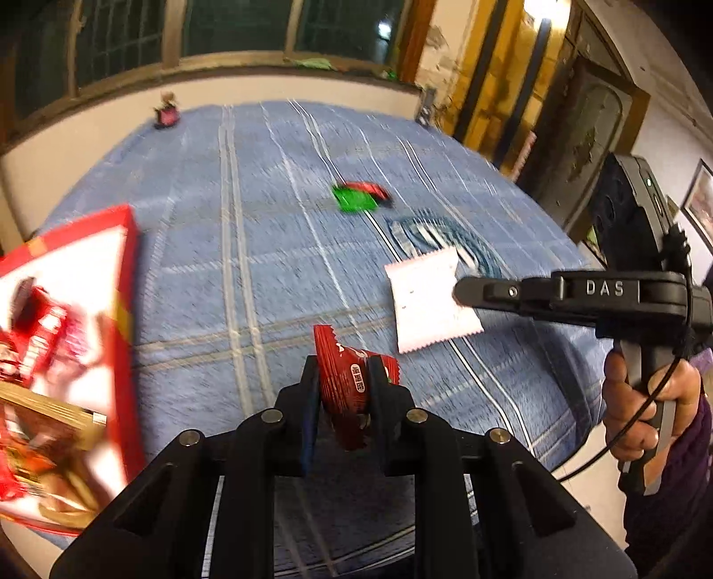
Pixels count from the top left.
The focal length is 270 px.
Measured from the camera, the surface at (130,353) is 14 centimetres away.
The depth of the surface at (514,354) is 21 centimetres.
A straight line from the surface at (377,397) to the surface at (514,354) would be 18 centimetres long.
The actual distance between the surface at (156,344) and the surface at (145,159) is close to 38 centimetres.
